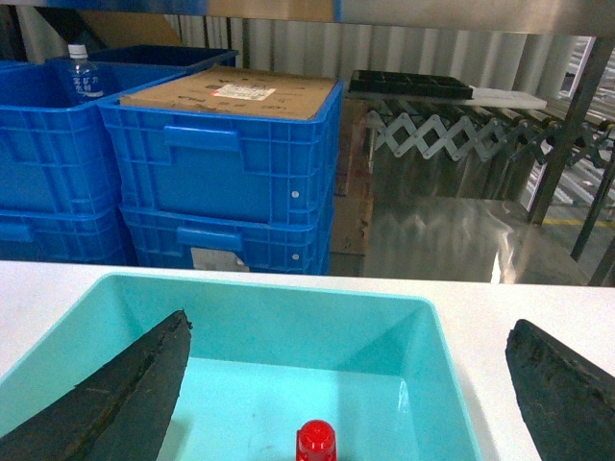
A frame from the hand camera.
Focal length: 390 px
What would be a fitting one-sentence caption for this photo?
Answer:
A robot gripper hovers over a turquoise bin holding a small red object, with blue crates in the background.
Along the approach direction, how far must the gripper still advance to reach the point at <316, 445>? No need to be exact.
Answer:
8 cm.
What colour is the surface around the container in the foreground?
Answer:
White
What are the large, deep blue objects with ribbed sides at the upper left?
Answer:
Plastic storage crates
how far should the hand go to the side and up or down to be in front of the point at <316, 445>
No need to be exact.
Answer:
Left 1 cm, then down 17 cm.
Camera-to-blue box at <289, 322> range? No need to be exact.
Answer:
37 cm.
